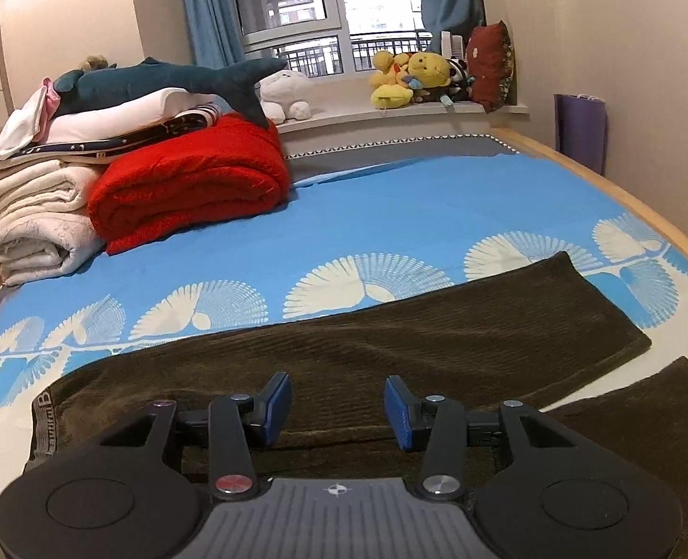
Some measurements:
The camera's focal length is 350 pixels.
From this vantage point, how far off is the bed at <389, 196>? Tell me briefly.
Looks like 93.7 cm.
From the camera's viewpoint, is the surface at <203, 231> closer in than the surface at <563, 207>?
Nope
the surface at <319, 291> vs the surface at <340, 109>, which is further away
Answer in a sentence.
My answer is the surface at <340, 109>.
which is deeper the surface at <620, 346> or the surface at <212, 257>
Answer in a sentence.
I think the surface at <212, 257>.
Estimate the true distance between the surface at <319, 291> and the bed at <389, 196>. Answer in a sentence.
That's roughly 43.3 cm.
